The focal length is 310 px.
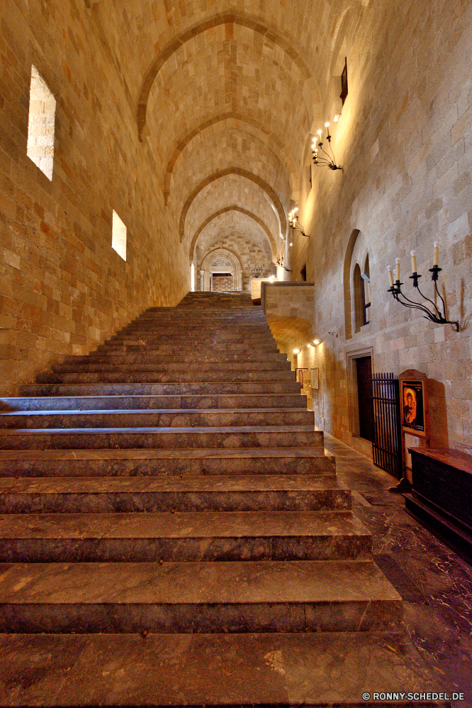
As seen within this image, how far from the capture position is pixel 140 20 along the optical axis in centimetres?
773

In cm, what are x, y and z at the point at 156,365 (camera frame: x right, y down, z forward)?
(-130, 19, 499)

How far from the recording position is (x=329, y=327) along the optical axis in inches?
325

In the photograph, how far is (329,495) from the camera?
2404mm

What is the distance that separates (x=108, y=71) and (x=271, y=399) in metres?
8.07

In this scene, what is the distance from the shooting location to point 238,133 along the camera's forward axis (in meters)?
14.1

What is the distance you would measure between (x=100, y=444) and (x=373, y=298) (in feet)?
16.1

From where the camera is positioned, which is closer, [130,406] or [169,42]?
[130,406]

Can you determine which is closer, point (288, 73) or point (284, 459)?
point (284, 459)

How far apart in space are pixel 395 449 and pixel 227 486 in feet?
10.6

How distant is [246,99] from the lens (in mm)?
12219

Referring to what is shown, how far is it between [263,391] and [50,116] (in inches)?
208

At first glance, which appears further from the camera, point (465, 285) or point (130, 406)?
point (130, 406)

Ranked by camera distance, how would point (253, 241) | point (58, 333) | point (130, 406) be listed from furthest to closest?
point (253, 241) → point (58, 333) → point (130, 406)

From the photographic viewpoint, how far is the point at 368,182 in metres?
5.62

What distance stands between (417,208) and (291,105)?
9770 millimetres

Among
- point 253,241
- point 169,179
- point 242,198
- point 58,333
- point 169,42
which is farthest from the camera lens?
point 253,241

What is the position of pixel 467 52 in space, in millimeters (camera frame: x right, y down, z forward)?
(2320, -3030, 3068)

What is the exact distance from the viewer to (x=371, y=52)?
18.2 ft

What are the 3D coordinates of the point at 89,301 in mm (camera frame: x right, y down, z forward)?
(-2764, -997, 5781)

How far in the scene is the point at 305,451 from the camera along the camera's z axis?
2.83 m

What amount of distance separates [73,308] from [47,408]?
2.13 metres

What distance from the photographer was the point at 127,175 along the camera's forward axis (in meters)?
7.96
